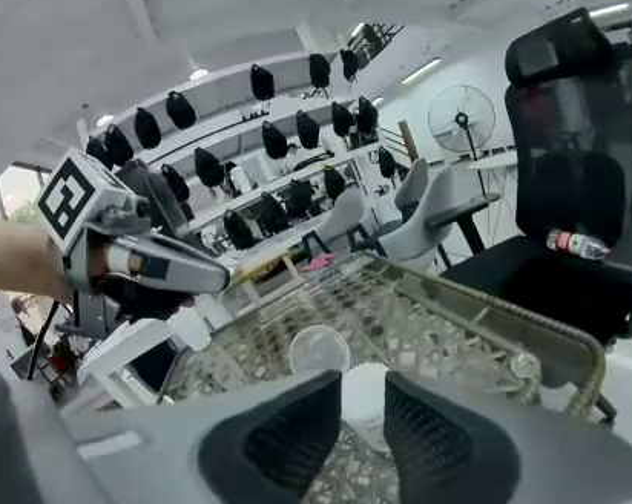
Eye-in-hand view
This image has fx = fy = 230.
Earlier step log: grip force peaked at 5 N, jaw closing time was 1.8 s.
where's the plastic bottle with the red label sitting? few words on the black office chair's seat
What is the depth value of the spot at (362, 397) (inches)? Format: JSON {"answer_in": 6.3}
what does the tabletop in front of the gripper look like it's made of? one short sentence It looks like clear glass.
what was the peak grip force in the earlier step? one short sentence The grip force peaked at 5 N.
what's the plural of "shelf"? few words it's "shelves"
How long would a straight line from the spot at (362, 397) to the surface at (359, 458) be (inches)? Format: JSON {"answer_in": 4.0}
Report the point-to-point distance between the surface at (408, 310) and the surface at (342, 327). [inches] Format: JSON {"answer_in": 5.0}
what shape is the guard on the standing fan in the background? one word Round
